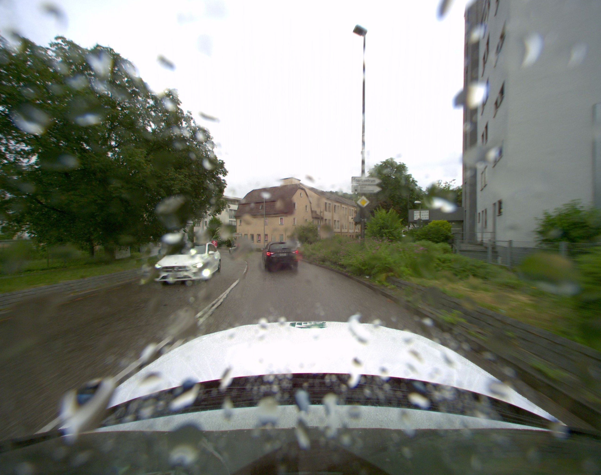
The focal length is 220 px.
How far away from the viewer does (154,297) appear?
796 centimetres

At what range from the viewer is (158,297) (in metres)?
7.98

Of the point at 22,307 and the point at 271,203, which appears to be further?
the point at 271,203

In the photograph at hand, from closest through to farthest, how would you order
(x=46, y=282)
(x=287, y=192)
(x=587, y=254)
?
(x=587, y=254), (x=46, y=282), (x=287, y=192)

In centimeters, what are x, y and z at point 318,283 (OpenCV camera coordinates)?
(43, 151, 736)

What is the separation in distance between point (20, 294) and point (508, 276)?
458 inches

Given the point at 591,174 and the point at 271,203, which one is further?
the point at 271,203

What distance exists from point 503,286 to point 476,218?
56.3ft

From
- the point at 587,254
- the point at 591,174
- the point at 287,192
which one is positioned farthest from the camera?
the point at 287,192

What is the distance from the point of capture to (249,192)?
159ft

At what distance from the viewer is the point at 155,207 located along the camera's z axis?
17.5 m

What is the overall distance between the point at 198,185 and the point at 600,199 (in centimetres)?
1842

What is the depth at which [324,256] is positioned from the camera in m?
12.6

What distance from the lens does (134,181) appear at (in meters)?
10.9

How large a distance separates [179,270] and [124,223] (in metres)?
6.62

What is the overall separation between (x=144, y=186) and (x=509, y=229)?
707 inches

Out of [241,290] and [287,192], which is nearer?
[241,290]

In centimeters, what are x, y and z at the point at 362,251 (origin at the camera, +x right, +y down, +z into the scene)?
(217, 55, 842)

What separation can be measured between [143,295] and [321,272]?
6288mm

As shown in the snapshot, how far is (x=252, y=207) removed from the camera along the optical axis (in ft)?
146

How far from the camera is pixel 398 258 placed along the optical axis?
269 inches

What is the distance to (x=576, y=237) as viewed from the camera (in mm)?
7074

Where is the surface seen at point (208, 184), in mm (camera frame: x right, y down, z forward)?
(-5840, -3071, 13664)
